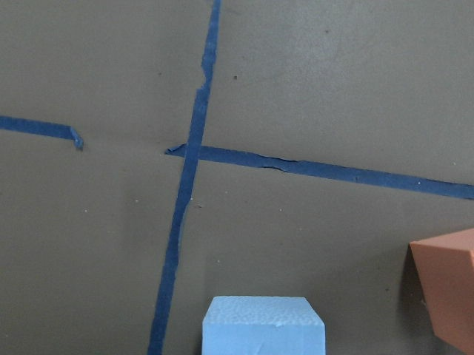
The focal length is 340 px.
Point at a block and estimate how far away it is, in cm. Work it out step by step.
Pixel: (241, 325)
Endpoints: (203, 325), (324, 325)
Apparent span = 324 - 203 = 121 px
True span ≈ 5.8 cm
Depth = focal length * true span / apparent span = 340 * 5.8 / 121 = 16.3 cm
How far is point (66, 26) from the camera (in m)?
0.253
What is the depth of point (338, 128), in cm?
23.5
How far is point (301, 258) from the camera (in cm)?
22.6
